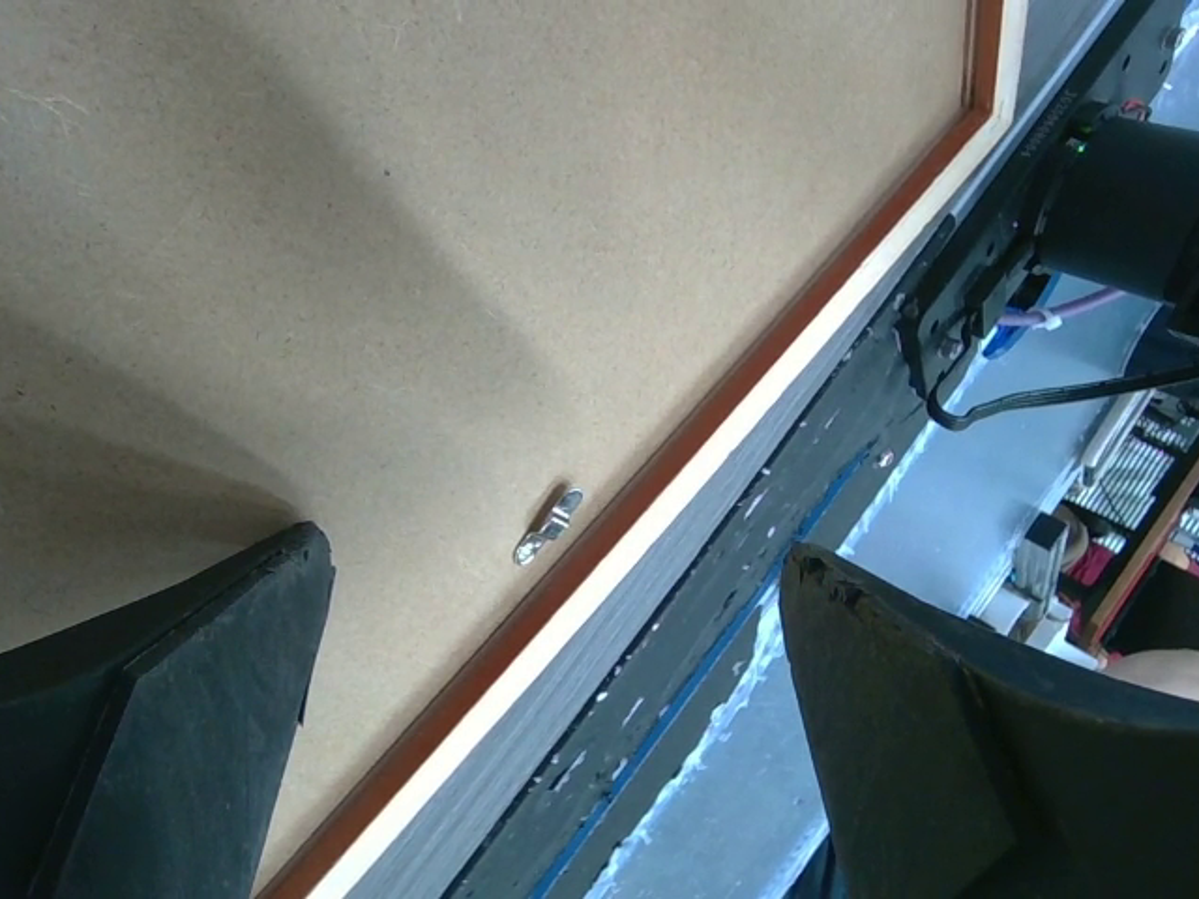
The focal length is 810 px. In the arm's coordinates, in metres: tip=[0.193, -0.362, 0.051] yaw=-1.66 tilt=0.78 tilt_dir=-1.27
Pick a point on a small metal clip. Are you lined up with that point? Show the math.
Small metal clip: pixel (555, 523)
Going straight down, the gripper lands at: (446, 476)
Error right in the picture ≈ 0.030 m
Error up in the picture ≈ -0.028 m
Picture right, in the arm's axes = (cos(yaw), sin(yaw)) = (cos(-1.66), sin(-1.66)) = (-0.089, -0.996)
Picture up, in the arm's axes = (-sin(yaw), cos(yaw)) = (0.996, -0.089)
Move = error right · picture right + error up · picture up = 0.030 · (-0.089, -0.996) + (-0.028) · (0.996, -0.089) = (-0.031, -0.027) m
New position = tip + move = (0.193, -0.362) + (-0.031, -0.027) = (0.162, -0.389) m
Length of the move = √((-0.031)² + (-0.027)²) = 0.041 m
Lined up (within 0.02 m)? 0.041 ≥ 0.02, so no
